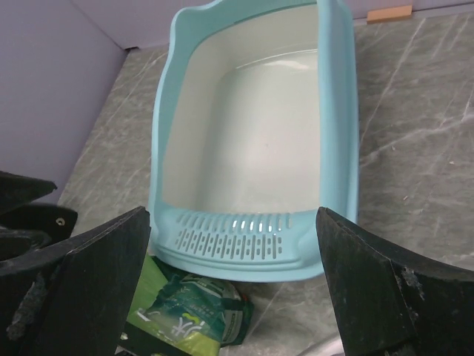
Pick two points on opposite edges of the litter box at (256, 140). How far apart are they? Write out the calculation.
True size ≈ 30.8 cm
Edge pixels: (152, 140), (358, 140)
Size in the image = 358 - 152 = 206 px
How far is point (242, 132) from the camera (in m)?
0.576
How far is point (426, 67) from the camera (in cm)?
46.8
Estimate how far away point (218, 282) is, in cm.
40.5
